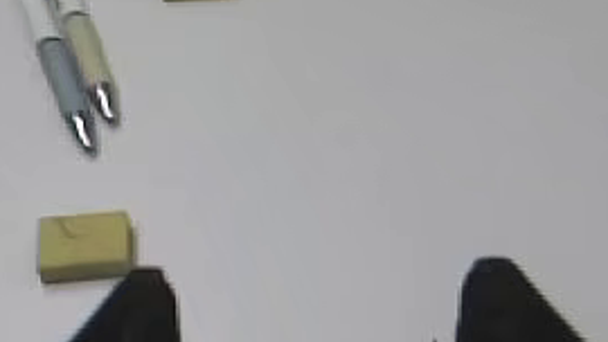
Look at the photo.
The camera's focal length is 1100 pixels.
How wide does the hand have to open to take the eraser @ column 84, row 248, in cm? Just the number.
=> 2.2
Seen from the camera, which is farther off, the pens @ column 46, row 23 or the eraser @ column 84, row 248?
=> pens
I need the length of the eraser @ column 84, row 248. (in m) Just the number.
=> 0.032
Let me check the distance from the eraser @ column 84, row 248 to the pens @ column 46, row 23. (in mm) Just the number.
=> 108
